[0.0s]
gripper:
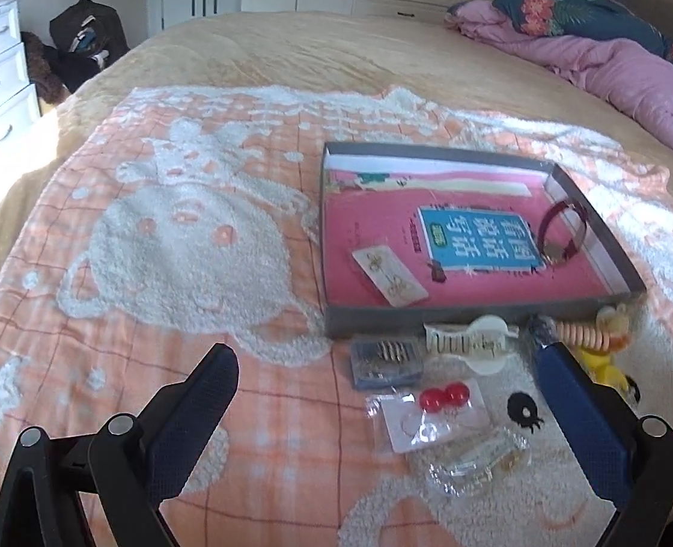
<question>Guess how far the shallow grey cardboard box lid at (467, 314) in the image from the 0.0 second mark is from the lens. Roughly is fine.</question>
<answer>254 millimeters</answer>
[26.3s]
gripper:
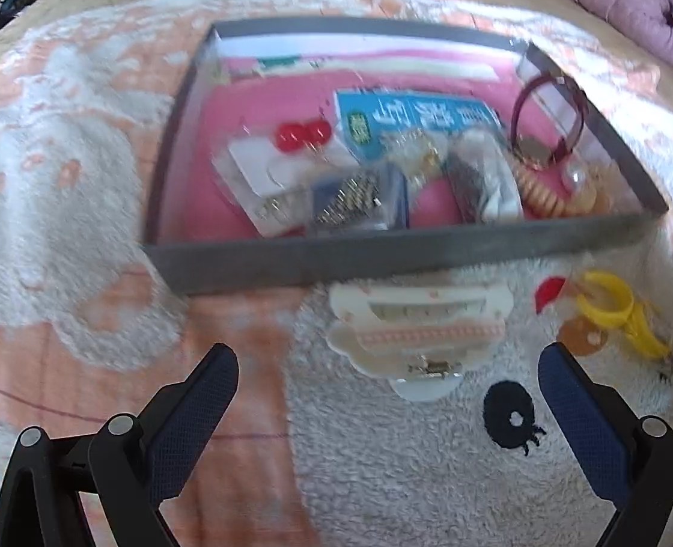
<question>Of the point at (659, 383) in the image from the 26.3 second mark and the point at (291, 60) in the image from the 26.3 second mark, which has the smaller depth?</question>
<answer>the point at (659, 383) in the image from the 26.3 second mark</answer>
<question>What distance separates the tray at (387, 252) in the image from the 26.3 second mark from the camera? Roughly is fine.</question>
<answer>155 millimeters</answer>
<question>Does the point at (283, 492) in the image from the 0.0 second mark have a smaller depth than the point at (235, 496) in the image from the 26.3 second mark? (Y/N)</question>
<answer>N</answer>
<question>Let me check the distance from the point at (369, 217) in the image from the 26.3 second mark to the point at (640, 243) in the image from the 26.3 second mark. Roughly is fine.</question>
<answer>202 millimeters</answer>
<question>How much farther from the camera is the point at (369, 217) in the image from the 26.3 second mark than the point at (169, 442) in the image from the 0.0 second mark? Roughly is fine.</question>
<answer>82 millimeters</answer>
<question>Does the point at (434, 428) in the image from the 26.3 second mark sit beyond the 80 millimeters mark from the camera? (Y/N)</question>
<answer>Y</answer>
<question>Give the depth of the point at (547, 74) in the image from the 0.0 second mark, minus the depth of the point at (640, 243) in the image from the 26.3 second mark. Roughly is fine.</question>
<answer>835 millimeters</answer>
